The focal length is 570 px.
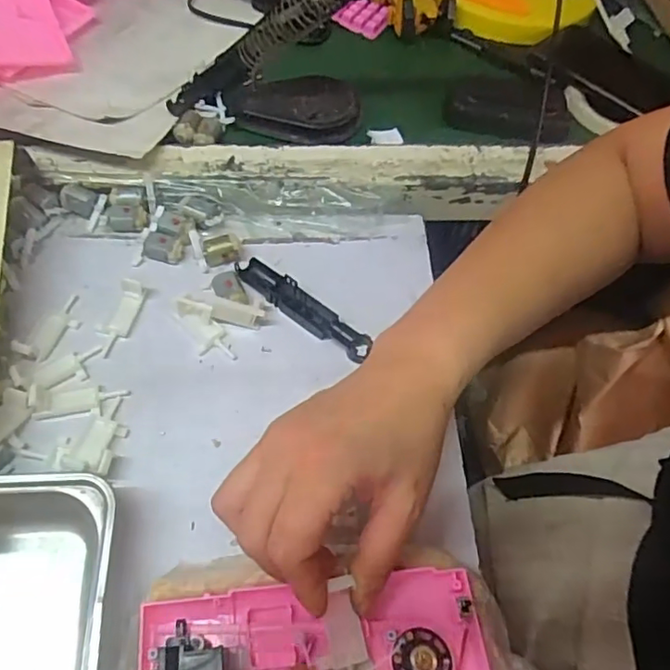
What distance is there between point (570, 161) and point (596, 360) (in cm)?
58.0

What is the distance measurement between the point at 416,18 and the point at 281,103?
18.6cm

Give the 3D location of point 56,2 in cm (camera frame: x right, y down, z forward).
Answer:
(-27.3, -32.6, 54.0)

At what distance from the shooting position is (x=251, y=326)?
401mm

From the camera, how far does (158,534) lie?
326 millimetres

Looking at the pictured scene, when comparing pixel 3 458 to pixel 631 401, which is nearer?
pixel 3 458

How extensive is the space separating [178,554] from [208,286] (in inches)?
7.40

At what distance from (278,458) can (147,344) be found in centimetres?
17.7

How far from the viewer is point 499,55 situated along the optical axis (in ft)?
1.907

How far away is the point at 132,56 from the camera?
540mm

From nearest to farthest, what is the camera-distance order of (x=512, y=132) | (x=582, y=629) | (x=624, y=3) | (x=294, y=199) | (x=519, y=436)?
(x=582, y=629)
(x=294, y=199)
(x=512, y=132)
(x=624, y=3)
(x=519, y=436)

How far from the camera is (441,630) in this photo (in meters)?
0.285

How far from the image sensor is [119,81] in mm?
514

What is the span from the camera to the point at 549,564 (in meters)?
0.405

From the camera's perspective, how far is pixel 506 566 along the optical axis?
41.4cm

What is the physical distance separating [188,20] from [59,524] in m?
0.513

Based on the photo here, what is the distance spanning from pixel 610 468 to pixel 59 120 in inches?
20.51

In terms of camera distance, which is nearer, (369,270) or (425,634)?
(425,634)

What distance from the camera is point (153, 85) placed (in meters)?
0.527

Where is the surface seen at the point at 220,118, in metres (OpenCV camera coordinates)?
(-0.102, -0.191, 0.497)

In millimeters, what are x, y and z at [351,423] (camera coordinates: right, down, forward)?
(7, 40, 257)

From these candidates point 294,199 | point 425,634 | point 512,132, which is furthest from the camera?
point 512,132

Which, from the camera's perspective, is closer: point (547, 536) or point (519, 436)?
point (547, 536)
